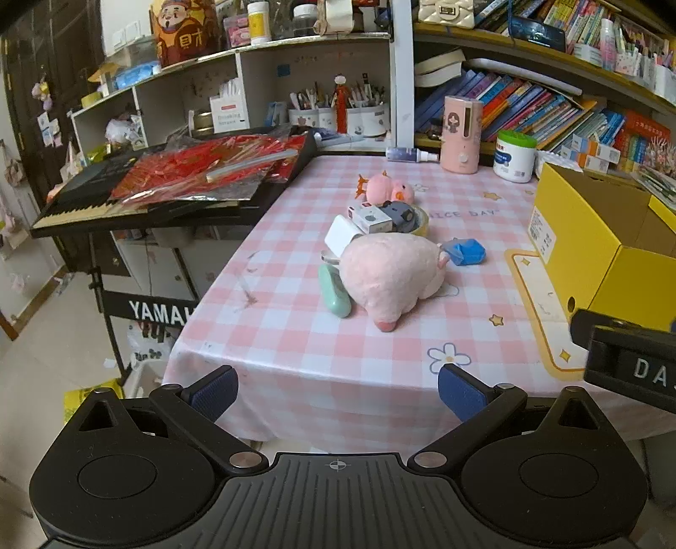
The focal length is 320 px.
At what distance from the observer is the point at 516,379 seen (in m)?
0.243

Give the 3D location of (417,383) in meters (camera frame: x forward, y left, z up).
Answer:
(0.253, -0.065, -0.077)

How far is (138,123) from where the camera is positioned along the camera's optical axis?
2.588 feet

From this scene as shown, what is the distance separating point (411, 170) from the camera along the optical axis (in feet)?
2.029

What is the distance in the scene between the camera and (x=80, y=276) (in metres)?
1.754

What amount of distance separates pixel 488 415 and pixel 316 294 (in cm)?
27.6

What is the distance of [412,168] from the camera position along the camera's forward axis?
62.9 centimetres

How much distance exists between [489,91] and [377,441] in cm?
78.9

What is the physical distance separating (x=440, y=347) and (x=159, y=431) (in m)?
0.248

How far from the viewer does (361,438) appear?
30.7cm

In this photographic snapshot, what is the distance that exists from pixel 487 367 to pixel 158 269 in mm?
1290

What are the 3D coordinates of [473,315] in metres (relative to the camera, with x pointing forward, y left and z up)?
(0.305, -0.138, -0.025)

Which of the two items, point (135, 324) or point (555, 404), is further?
point (135, 324)

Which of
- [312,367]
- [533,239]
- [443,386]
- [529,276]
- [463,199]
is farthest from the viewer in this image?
[463,199]

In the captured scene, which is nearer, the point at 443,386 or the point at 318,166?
the point at 443,386

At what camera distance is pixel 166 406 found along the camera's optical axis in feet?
0.259

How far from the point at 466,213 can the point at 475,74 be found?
442 millimetres

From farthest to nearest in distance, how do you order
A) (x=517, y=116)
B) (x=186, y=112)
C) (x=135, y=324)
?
(x=135, y=324)
(x=186, y=112)
(x=517, y=116)

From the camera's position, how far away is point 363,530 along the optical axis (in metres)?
0.041

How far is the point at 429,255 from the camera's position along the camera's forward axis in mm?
287

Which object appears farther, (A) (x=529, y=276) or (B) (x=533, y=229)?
(B) (x=533, y=229)

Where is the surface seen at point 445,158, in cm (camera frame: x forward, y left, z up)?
(60.9, -22.7, 28.6)

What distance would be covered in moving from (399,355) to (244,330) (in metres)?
0.154
